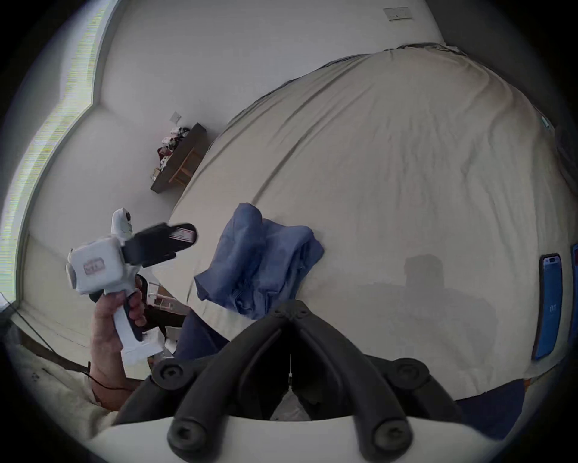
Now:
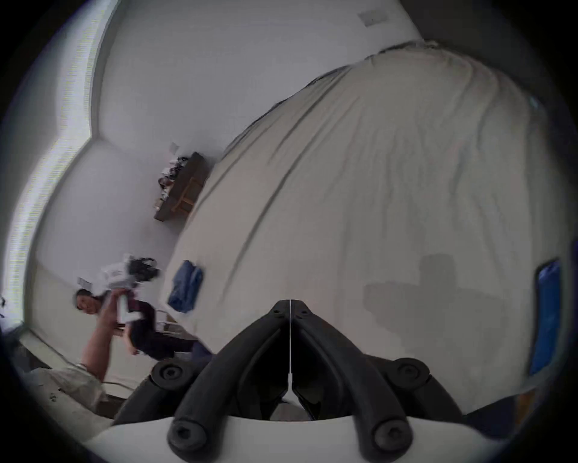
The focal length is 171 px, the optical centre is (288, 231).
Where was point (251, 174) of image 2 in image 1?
[255, 145]
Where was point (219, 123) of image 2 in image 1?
[226, 96]
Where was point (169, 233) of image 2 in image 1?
[164, 204]
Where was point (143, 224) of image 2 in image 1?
[139, 194]
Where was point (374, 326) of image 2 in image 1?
[380, 304]
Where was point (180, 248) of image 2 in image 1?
[174, 218]
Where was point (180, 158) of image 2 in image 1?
[181, 129]
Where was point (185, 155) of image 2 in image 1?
[187, 125]
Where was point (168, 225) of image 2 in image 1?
[163, 197]
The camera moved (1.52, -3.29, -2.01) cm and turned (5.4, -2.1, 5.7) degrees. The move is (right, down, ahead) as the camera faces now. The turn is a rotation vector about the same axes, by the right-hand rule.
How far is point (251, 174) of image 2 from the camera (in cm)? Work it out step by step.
In image 1: (255, 145)
Lens distortion: too large to triangulate
Depth ~ 69.3 cm
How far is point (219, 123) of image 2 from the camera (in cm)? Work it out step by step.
In image 1: (226, 96)
Lens distortion: too large to triangulate
Depth ~ 128.1 cm
